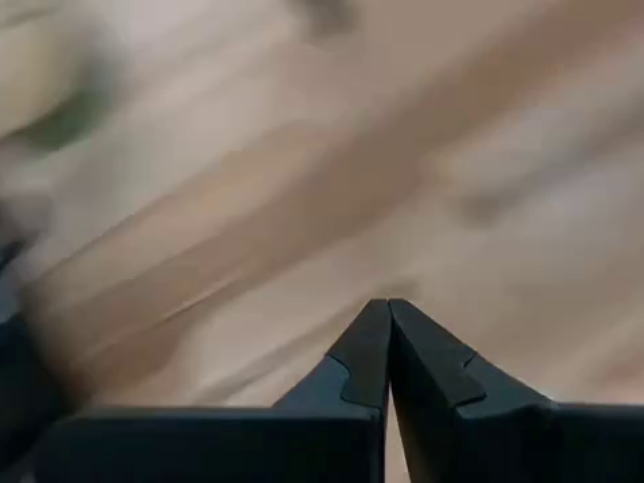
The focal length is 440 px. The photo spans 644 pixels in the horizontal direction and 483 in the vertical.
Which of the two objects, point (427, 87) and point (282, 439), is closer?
point (282, 439)

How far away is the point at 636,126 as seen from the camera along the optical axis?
0.669 ft

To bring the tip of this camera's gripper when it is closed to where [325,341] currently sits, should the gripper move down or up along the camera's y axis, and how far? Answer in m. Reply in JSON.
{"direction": "down", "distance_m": 0.032}

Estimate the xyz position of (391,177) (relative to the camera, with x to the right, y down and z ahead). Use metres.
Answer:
(0.036, -0.033, 0.221)

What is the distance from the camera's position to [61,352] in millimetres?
246

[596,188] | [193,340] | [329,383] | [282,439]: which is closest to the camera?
[282,439]

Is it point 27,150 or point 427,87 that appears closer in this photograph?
point 427,87

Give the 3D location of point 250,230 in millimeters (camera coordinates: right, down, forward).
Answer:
(-37, -6, 232)

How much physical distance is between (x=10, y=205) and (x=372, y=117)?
0.20 meters

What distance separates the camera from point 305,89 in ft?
0.75

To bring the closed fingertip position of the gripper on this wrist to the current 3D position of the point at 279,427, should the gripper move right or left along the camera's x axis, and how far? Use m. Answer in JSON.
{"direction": "left", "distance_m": 0.021}

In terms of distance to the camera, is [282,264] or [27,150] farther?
[27,150]

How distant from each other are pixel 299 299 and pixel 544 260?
125 millimetres

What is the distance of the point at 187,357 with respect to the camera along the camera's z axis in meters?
0.24

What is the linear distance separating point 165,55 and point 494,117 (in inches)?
6.98

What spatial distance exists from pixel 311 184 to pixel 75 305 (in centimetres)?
14.5

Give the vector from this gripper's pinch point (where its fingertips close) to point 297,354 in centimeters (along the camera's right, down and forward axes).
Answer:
(-3.0, 3.9, 11.9)

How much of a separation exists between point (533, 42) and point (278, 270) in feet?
0.57

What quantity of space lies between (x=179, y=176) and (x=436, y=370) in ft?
0.67

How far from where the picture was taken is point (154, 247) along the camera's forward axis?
23.9 centimetres

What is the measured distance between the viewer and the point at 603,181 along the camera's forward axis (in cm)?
20.6

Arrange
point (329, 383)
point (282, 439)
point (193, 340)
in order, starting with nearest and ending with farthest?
point (282, 439) < point (329, 383) < point (193, 340)

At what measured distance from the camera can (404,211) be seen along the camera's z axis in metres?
0.22

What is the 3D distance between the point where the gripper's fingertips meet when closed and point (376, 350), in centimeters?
3.5

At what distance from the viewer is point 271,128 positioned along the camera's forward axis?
0.23 meters

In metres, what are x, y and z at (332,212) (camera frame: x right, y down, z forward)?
(0.006, -0.015, 0.226)

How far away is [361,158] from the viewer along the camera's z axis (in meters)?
0.22
